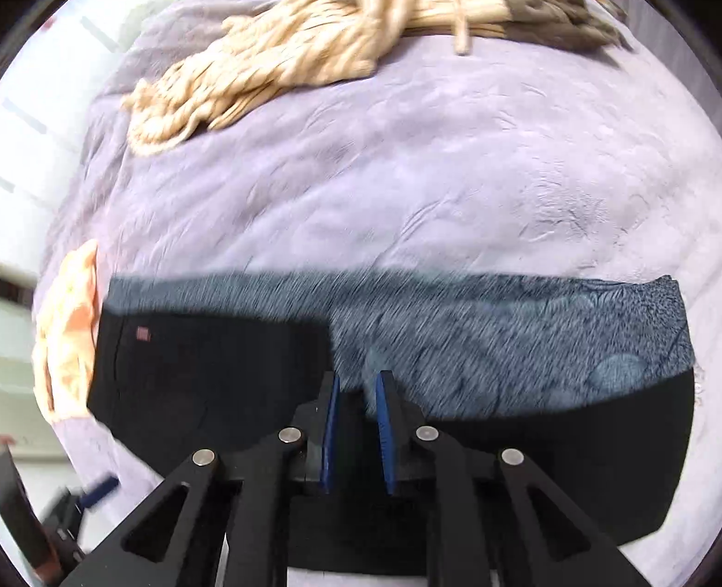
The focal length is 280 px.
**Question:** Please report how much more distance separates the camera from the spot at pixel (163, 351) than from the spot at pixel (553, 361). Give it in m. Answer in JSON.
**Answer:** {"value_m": 0.07}

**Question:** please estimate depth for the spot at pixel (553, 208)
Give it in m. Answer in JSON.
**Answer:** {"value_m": 0.16}

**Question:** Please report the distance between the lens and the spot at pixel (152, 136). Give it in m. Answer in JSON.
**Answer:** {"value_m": 0.33}

